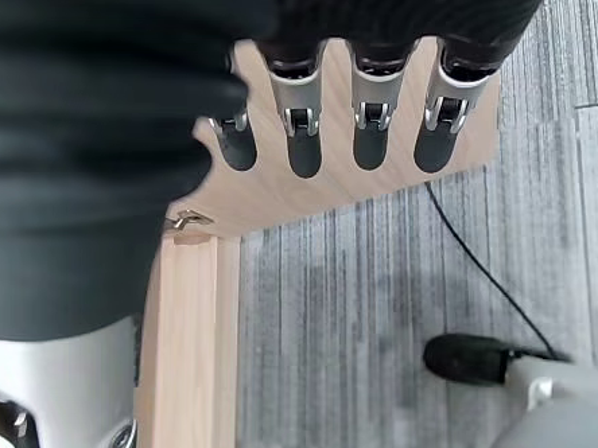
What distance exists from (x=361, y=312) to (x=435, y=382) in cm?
14.2

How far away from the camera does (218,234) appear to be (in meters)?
0.677

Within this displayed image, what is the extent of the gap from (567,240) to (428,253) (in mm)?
176

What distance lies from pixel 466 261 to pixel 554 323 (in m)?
0.133

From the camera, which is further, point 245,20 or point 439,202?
point 439,202

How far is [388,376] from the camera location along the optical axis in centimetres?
61.9

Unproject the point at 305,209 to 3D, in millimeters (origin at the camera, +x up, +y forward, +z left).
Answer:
(22, 652, -9)

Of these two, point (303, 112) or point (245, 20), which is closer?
point (245, 20)

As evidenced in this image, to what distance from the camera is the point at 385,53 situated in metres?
0.102

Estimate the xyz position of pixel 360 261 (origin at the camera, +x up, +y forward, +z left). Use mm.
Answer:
(-59, 669, -96)

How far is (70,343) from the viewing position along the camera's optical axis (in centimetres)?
6.3

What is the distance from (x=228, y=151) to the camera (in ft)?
0.544

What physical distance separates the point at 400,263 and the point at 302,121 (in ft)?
1.712

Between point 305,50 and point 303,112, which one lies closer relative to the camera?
point 305,50

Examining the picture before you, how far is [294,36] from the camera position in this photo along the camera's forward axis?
0.259 feet

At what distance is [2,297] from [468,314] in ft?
2.047

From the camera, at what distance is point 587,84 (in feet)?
2.029

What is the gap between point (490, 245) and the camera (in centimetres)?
61.3

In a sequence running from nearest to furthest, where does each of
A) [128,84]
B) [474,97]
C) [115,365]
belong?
[128,84]
[115,365]
[474,97]

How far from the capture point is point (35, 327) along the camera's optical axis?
60mm

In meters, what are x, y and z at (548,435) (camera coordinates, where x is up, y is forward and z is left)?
(-0.118, 0.235, -0.139)

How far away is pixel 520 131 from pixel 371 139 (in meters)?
0.555

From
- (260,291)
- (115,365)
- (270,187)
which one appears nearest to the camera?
(115,365)
